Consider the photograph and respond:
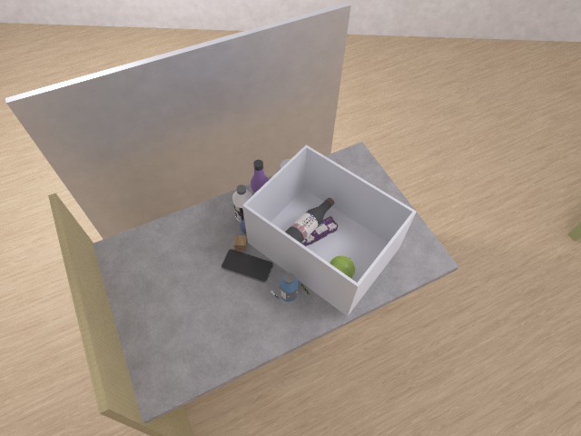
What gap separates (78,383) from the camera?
2.022 metres

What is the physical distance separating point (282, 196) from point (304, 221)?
13.2cm

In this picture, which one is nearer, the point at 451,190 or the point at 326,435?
the point at 326,435

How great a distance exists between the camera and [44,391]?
200.1 cm

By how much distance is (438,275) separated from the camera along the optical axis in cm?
137.0

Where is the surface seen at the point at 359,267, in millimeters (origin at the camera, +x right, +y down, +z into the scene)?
(219, 158, 1379)

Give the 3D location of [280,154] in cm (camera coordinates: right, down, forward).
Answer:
(-4.1, -27.3, 186.7)

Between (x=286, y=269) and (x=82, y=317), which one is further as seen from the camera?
(x=286, y=269)

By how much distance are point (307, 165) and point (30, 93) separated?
82.3 cm

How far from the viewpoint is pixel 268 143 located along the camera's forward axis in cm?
176.8

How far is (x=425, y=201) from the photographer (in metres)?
2.609

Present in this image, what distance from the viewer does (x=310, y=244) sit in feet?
4.665

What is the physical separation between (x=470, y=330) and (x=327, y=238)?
3.922 ft

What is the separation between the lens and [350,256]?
1400 millimetres

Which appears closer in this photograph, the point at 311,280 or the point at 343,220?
the point at 311,280

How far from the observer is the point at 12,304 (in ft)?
7.303

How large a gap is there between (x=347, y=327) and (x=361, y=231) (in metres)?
0.891
